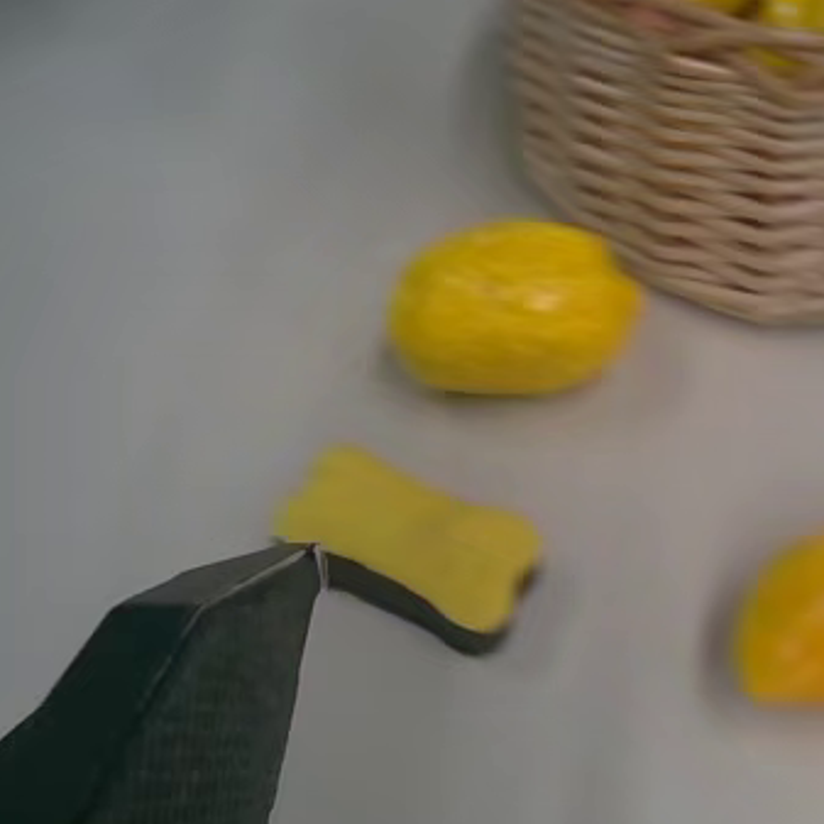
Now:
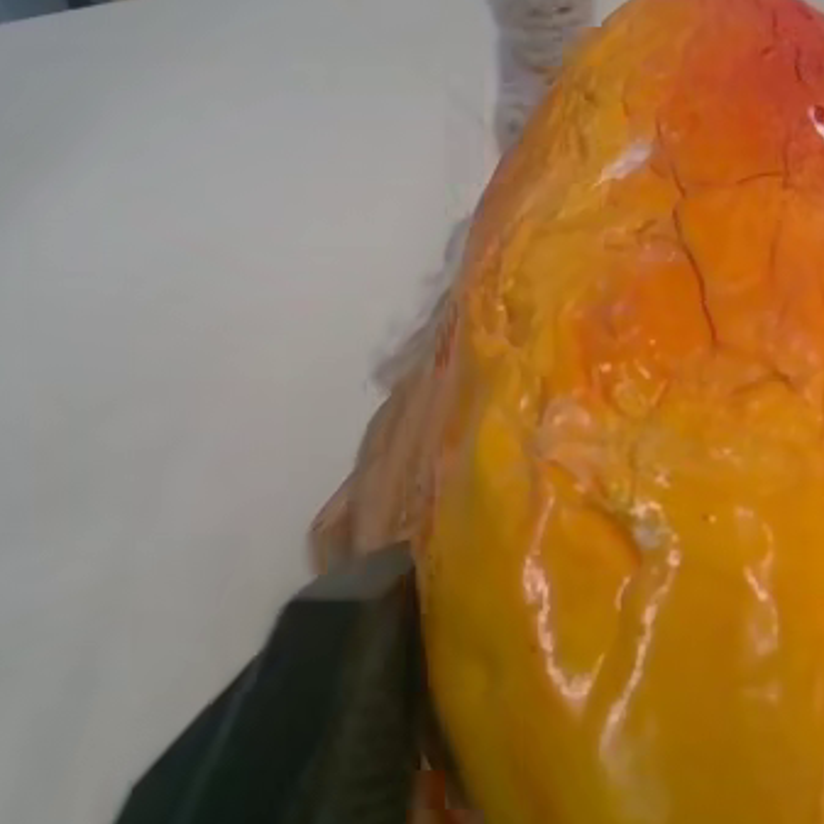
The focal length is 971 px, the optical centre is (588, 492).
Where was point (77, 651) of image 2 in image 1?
[310, 66]
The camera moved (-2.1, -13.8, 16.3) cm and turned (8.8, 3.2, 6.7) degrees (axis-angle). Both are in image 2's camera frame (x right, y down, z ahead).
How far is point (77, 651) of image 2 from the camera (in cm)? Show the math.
In image 1: (310, 66)
Lens distortion: small
Corrected for the turn = (310, 66) rotated by (-8.8, -3.2, -6.7) degrees = (228, 264)
Disparity in y = 264 - 651 = -387 px
Pixels from centre = 264 - 492 = -228 px
Depth = (focal length · move down - pixels from centre · move ahead) / disparity = (971 · (-13.8) - (-228) · 16.3) / (-387) = (-13399.8 - (-3716.4)) / (-387) = -9683.4 / (-387) = 25.0 cm
